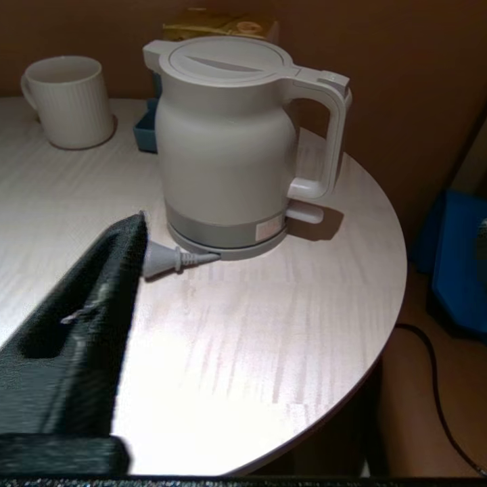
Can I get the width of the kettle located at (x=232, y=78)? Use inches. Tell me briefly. About 6.7 inches.
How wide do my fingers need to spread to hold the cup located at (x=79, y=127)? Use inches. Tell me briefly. The cup located at (x=79, y=127): about 3.6 inches.
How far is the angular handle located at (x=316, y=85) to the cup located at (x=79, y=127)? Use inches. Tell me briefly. 14.8 inches or so.
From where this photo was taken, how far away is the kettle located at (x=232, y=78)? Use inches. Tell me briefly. The camera is 13.4 inches from the kettle located at (x=232, y=78).
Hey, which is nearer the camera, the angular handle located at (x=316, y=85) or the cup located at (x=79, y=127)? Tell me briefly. The angular handle is in front.
